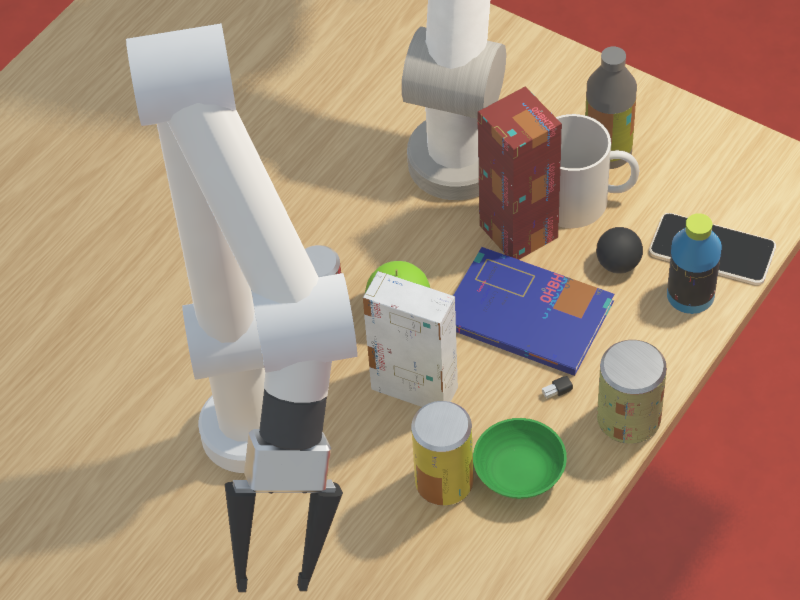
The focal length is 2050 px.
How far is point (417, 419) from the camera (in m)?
2.239
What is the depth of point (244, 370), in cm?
221.2
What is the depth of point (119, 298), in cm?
250.8
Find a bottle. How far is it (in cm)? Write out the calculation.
Location: (694, 266)
Edge pixels: (670, 260), (718, 266)
Apparent size = √((718 − 670)² + (266 − 260)²) = 48 px
Real size ≈ 5.7 cm
Distance = focal length × real size / apparent size = 2050 × 5.7 / 48 = 243.4 cm
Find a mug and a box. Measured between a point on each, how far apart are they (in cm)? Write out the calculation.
Mug: pixel (592, 180), depth ≈ 247.7 cm
Box: pixel (519, 173), depth ≈ 238.4 cm
Gap in the image plane ≈ 9.4 cm
Depth gap = 247.7 − 238.4 = 9.3 cm
Distance = √(gap in the image plane² + depth gap²) = √(9.4² + 9.3²) = 13.2 cm
